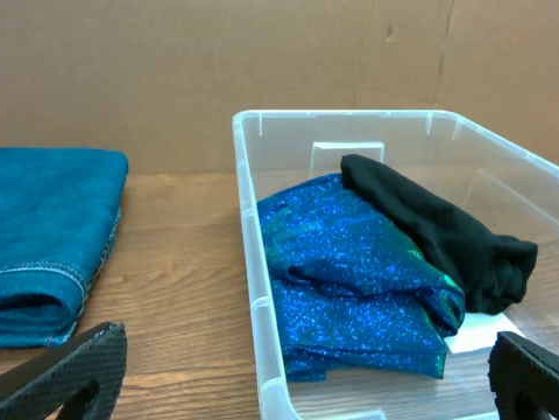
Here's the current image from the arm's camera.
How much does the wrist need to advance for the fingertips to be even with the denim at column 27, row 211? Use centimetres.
25.9 cm

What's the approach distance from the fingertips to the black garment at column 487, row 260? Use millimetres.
186 mm

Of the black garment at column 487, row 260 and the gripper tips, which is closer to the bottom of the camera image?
the gripper tips

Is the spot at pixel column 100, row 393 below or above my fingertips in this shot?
below

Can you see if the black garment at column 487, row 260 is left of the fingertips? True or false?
false

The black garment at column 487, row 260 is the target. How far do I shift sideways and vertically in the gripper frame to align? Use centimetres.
14.6 cm right / 9.8 cm down

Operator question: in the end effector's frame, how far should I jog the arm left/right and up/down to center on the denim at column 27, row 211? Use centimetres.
27.5 cm left / 9.1 cm down

